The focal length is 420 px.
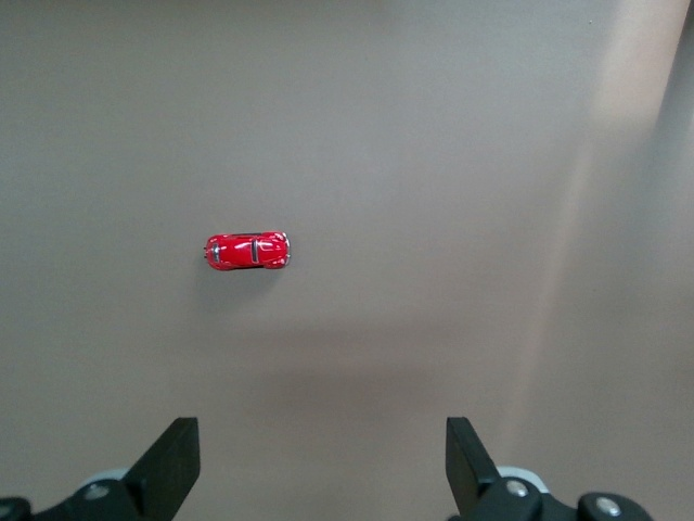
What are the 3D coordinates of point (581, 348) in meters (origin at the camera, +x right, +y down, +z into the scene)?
(0.324, 0.117, 0.584)

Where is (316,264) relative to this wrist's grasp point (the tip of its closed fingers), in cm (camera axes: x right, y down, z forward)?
(-3.6, -6.4, 40.5)

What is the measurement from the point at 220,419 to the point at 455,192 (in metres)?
0.449

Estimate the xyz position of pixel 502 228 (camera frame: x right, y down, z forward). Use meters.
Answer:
(0.207, -0.050, 0.569)

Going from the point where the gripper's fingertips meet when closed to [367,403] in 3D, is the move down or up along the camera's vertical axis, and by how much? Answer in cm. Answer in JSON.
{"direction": "down", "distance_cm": 13.0}

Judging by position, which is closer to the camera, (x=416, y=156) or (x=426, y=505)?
(x=416, y=156)

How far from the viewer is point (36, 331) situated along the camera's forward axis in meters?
0.569

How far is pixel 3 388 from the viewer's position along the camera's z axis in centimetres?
57.3

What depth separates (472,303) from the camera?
1.892ft

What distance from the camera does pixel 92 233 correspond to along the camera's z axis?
560 millimetres

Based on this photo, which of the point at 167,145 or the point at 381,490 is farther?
the point at 381,490

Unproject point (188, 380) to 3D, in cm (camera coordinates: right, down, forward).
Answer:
(-22.4, 15.9, 57.8)

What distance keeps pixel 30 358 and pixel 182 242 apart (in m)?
0.265

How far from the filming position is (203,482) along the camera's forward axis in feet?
1.934

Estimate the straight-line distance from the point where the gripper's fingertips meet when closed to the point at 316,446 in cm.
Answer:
46.7

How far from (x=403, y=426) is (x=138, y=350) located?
0.383 meters

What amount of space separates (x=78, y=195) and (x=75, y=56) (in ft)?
0.586

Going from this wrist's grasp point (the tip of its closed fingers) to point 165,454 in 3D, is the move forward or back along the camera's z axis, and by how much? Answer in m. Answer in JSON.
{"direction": "back", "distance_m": 0.040}

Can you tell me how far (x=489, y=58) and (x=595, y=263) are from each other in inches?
12.30

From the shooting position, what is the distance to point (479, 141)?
55.9cm

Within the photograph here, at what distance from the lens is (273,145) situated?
55.6 cm

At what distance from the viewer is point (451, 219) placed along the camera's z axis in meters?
0.567

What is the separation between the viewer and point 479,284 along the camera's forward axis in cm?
57.5

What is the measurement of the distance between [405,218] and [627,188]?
1.007ft
